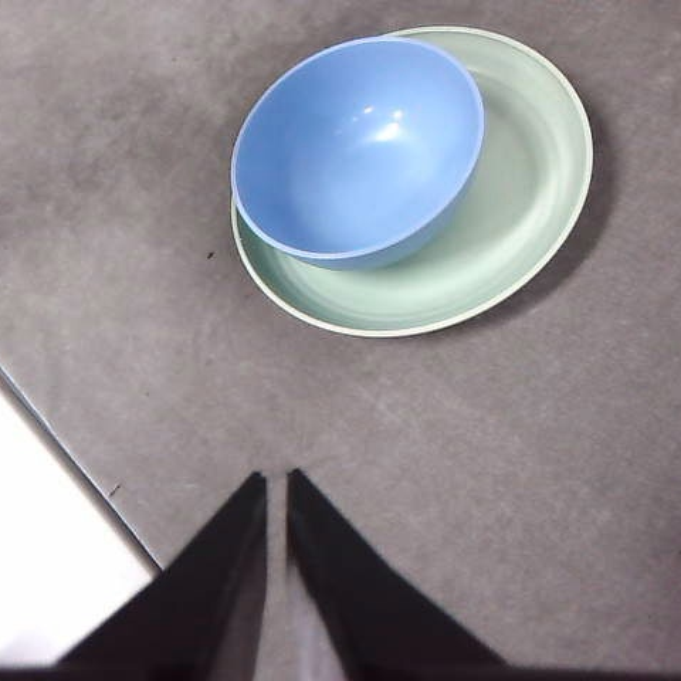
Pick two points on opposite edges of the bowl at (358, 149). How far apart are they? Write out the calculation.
Physical size ≈ 13.6 cm
Edges: (303, 260), (410, 40)
Size in pixels = √((410 - 303)² + (260 - 40)²) = 245 px
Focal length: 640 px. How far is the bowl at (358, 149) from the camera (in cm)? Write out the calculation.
Depth = focal length · physical size / size in pixels = 640 · 13.6 / 245 = 35.5 cm
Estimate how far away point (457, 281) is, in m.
0.348
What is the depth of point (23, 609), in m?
0.368
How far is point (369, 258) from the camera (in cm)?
32.2
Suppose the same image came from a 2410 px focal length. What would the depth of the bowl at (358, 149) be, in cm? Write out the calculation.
Depth = focal length · physical size / size in pixels = 2410 · 13.6 / 245 = 133.8 cm
